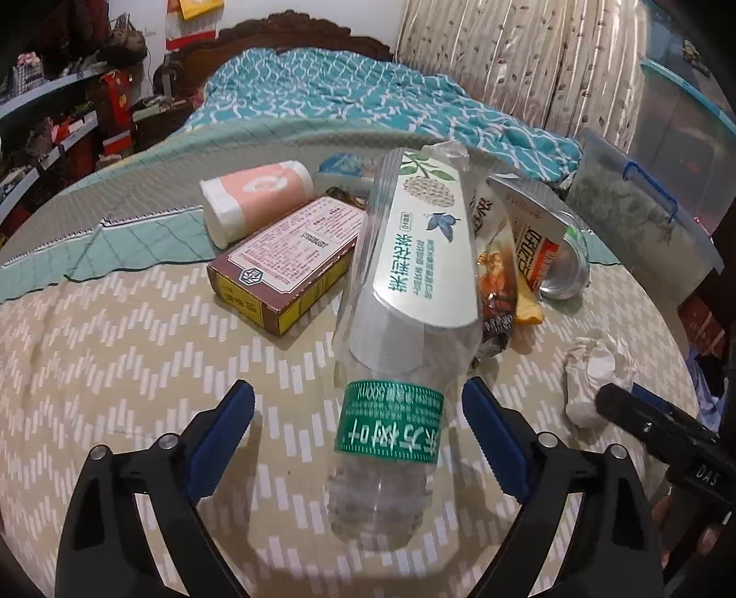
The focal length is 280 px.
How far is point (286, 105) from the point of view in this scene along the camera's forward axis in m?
0.723

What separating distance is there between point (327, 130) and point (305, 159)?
12.4 cm

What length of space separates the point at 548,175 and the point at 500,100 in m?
1.102

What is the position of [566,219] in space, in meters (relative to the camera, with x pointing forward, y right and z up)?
(0.226, 0.214, 0.094)

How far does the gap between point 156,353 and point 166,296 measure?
4.6 cm

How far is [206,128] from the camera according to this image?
0.399 meters

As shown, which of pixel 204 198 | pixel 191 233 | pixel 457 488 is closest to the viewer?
pixel 457 488

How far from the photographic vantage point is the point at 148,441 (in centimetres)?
10.2

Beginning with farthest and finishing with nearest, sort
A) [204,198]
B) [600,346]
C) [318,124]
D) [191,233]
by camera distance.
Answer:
1. [318,124]
2. [191,233]
3. [204,198]
4. [600,346]

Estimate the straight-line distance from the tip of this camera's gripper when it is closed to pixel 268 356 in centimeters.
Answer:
5.4

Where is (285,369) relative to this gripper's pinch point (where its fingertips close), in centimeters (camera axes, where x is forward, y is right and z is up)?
(1.3, -4.0, 0.3)

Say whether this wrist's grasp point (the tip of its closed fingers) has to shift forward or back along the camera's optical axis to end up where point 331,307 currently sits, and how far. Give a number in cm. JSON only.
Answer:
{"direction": "forward", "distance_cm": 4.5}

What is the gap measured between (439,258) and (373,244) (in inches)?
1.13

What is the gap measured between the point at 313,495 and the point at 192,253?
0.188 metres

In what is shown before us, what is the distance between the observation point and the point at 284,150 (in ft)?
1.208

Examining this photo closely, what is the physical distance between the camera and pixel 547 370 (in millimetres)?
166

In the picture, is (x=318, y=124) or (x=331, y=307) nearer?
(x=331, y=307)

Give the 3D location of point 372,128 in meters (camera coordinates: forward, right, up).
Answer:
(0.429, 0.021, 0.324)

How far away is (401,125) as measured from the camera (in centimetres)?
49.0

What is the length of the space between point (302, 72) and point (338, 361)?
185.1 centimetres

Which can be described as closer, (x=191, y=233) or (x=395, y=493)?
(x=395, y=493)

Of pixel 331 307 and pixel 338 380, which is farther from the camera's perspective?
pixel 331 307

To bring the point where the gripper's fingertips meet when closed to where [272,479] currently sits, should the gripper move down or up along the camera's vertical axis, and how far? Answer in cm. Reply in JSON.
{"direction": "down", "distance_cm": 4.2}

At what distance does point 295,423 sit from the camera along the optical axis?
0.127 metres

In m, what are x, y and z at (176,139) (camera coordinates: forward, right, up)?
(0.379, -0.351, 0.324)

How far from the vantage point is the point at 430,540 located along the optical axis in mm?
96

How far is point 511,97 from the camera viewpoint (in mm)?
1059
